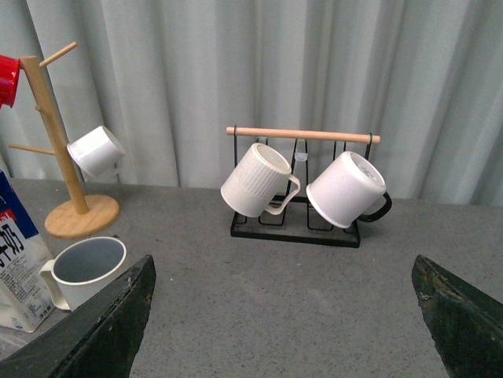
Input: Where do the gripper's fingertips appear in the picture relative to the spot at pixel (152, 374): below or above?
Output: In the picture, the gripper's fingertips are above the spot at pixel (152, 374).
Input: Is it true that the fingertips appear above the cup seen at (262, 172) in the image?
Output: No.
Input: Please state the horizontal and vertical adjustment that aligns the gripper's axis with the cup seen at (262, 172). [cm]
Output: Go 0.7 centimeters right and 14.0 centimeters down.
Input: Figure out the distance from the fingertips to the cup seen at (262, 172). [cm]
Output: It measures 37.3 centimeters.
